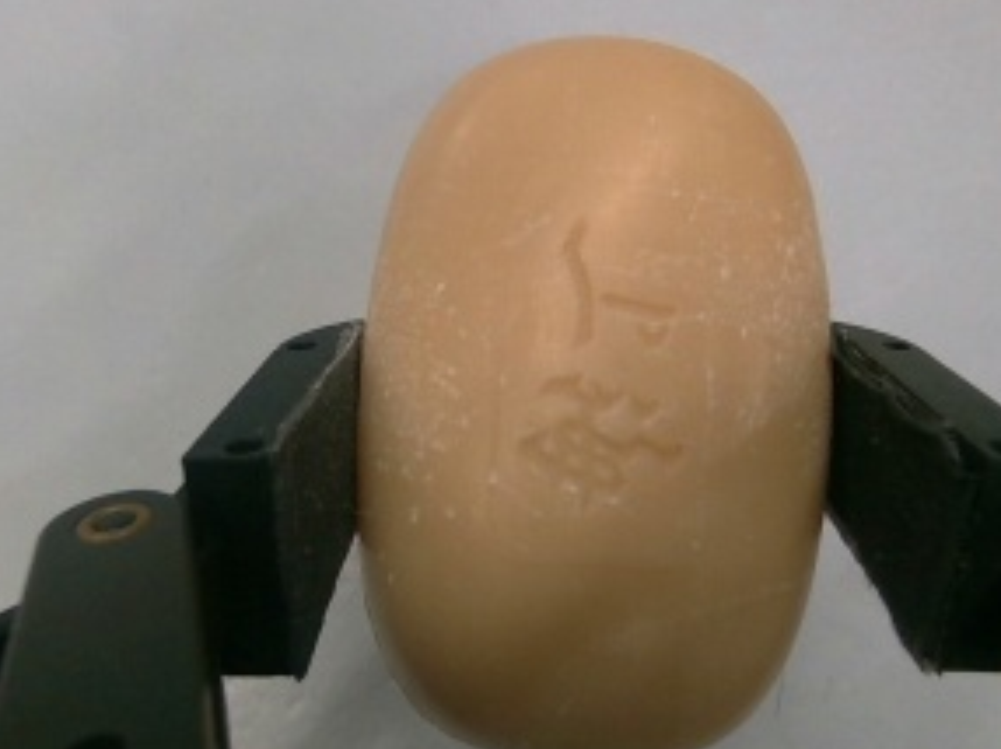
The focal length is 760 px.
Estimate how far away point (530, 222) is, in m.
0.084
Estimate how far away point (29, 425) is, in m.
0.141
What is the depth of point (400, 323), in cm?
8.8
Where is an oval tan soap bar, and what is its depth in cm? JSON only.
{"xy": [596, 425], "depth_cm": 8.0}
